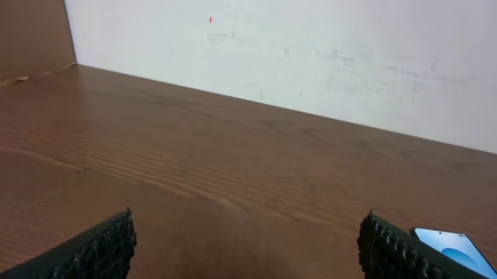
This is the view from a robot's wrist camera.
Q: relative position of the phone wrt fingertips in gripper coords
A: Right: 25.4 centimetres, down: 18.5 centimetres, forward: 15.5 centimetres.
